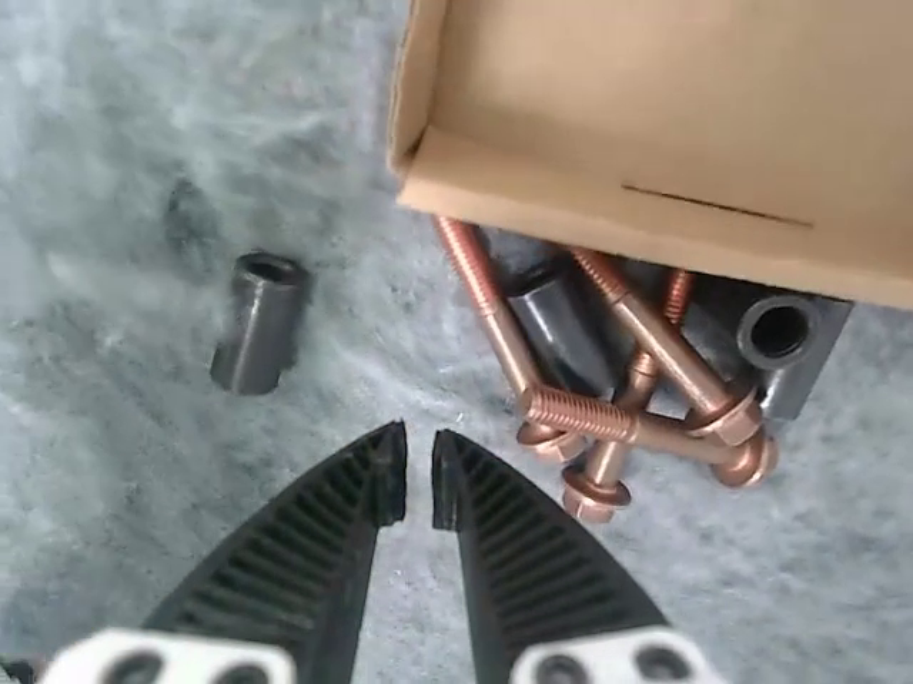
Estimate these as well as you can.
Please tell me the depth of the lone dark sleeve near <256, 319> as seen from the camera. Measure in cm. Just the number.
17.4
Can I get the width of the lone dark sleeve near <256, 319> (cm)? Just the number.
1.8
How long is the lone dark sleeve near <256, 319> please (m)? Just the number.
0.040
